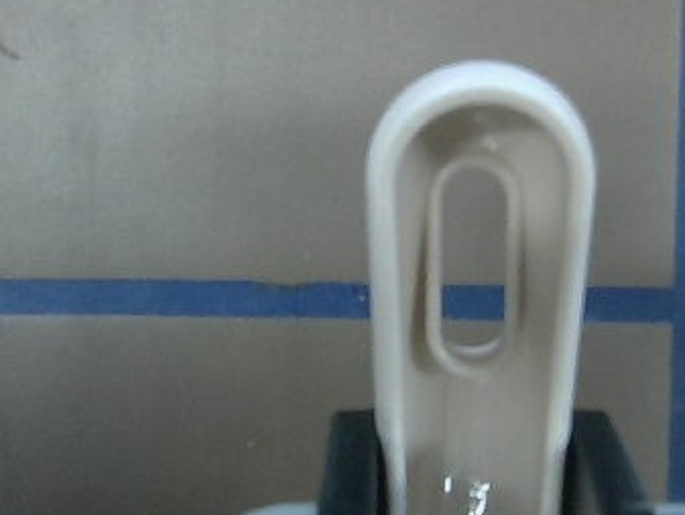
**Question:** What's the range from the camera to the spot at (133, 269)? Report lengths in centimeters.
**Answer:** 25.4 centimeters

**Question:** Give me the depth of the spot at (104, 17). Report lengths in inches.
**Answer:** 9.9 inches

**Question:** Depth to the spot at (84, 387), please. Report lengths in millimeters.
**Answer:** 257 millimeters

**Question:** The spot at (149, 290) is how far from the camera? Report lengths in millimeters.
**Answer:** 254 millimeters

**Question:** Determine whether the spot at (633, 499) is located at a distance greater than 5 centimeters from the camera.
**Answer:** yes

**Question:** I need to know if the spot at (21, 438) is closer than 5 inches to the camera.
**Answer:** no

